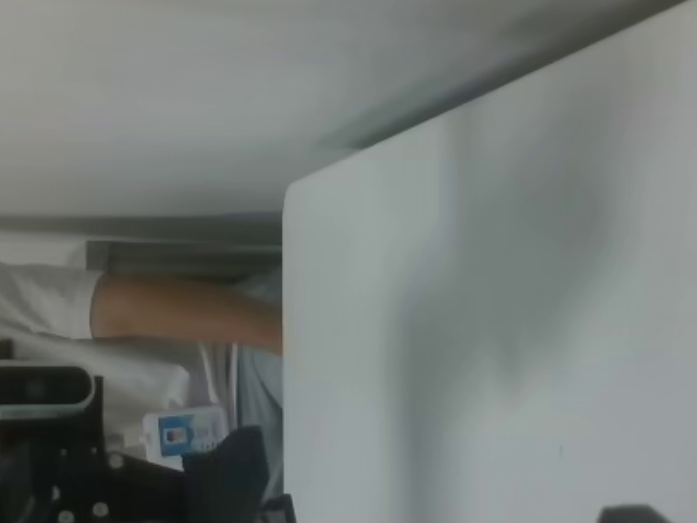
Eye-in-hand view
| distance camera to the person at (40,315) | 104.0 centimeters |
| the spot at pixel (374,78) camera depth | 59.8 centimeters |
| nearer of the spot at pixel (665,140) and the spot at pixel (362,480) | the spot at pixel (665,140) |
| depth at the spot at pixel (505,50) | 55.2 centimeters |
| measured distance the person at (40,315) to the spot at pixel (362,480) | 49.0 centimeters |
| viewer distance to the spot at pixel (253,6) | 48.9 centimeters |
